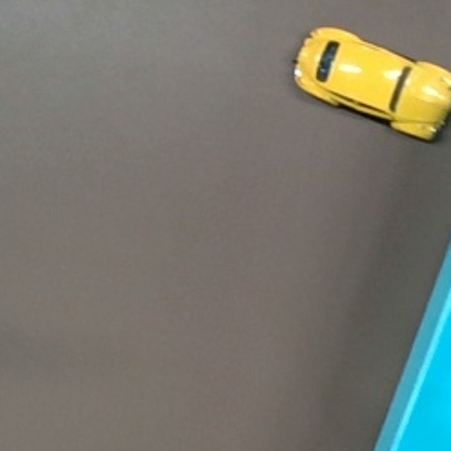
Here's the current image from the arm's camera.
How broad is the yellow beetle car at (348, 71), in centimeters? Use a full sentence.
From the image, the width of the yellow beetle car at (348, 71) is estimated at 4.2 cm.
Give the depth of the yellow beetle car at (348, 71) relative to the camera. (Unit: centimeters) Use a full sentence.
From where the picture was taken, the yellow beetle car at (348, 71) is about 45.2 cm away.
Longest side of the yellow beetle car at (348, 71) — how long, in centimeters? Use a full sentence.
A ruler laid along the yellow beetle car at (348, 71) would read about 10.7 cm.
